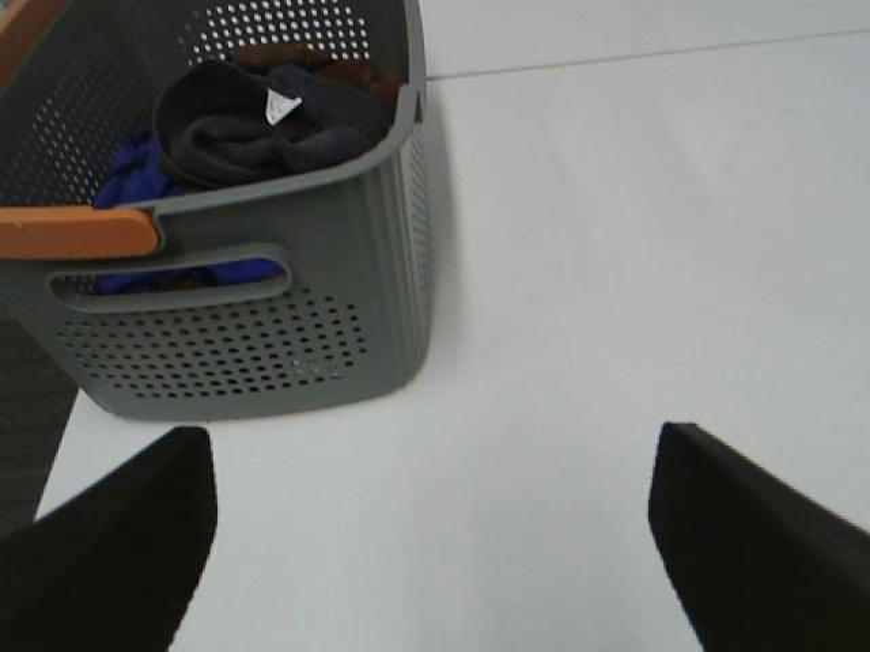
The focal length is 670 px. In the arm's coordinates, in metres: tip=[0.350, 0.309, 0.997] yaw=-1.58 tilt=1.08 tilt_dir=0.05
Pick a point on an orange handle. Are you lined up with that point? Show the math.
Orange handle: pixel (75, 234)
Where the gripper would land, going straight down: below the picture
Error right in the picture ≈ -0.168 m
Error up in the picture ≈ 0.165 m
Picture right, in the arm's axes = (cos(yaw), sin(yaw)) = (cos(-1.58), sin(-1.58)) = (-0.009, -1.000)
Picture up, in the arm's axes = (-sin(yaw), cos(yaw)) = (1.000, -0.009)
Move = error right × picture right + error up × picture up = -0.168 × (-0.009, -1.000) + 0.165 × (1.000, -0.009) = (0.167, 0.167) m
Goal = tip + move = (0.350, 0.309) + (0.167, 0.167) = (0.517, 0.476) m
Length of the move = √(0.167² + 0.167²) = 0.236 m
Lined up (within 0.02 m)? 0.236 ≥ 0.02, so no
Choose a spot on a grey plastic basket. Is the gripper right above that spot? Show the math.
Grey plastic basket: pixel (272, 313)
Where the gripper would land, going straight down: below the picture
Error right in the picture ≈ -0.102 m
Error up in the picture ≈ 0.181 m
Picture right, in the arm's axes = (cos(yaw), sin(yaw)) = (cos(-1.58), sin(-1.58)) = (-0.009, -1.000)
Picture up, in the arm's axes = (-sin(yaw), cos(yaw)) = (1.000, -0.009)
Move = error right × picture right + error up × picture up = -0.102 × (-0.009, -1.000) + 0.181 × (1.000, -0.009) = (0.182, 0.100) m
Goal = tip + move = (0.350, 0.309) + (0.182, 0.100) = (0.532, 0.409) m
Length of the move = √(0.182² + 0.100²) = 0.208 m
Lined up (within 0.02 m)? 0.208 ≥ 0.02, so no
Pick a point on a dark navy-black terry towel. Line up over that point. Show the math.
Dark navy-black terry towel: pixel (258, 122)
Where the gripper would land, going straight down: below the picture
Error right in the picture ≈ -0.137 m
Error up in the picture ≈ 0.355 m
Picture right, in the arm's axes = (cos(yaw), sin(yaw)) = (cos(-1.58), sin(-1.58)) = (-0.009, -1.000)
Picture up, in the arm's axes = (-sin(yaw), cos(yaw)) = (1.000, -0.009)
Move = error right × picture right + error up × picture up = -0.137 × (-0.009, -1.000) + 0.355 × (1.000, -0.009) = (0.356, 0.134) m
Goal = tip + move = (0.350, 0.309) + (0.356, 0.134) = (0.706, 0.443) m
Length of the move = √(0.356² + 0.134²) = 0.380 m
Already lined up (within 0.02 m)? 0.380 ≥ 0.02, so no
